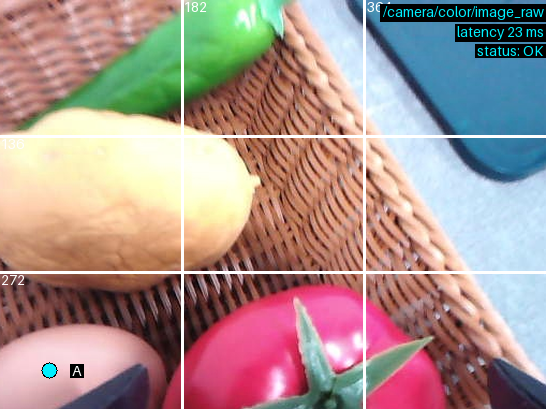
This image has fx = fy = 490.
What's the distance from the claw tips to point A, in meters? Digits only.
0.092
